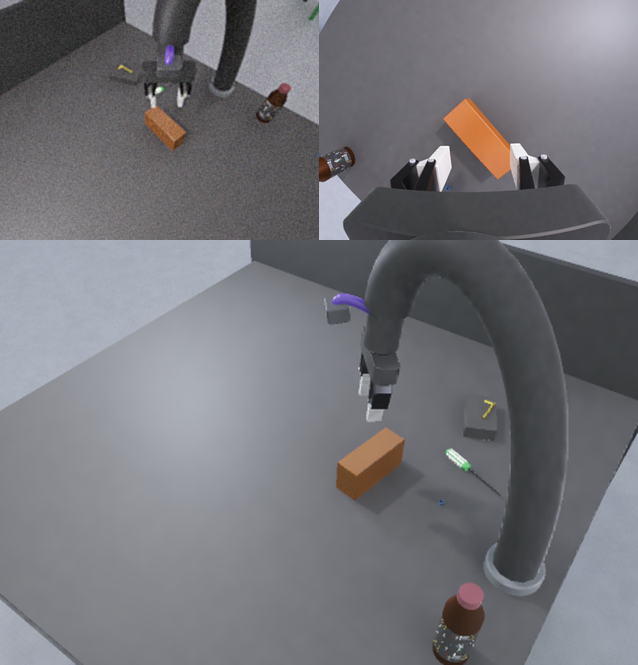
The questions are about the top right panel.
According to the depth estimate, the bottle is 25 centimeters from the camera.
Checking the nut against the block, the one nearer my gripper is the block.
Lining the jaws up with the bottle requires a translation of 31 centimeters left and 7 centimeters down.
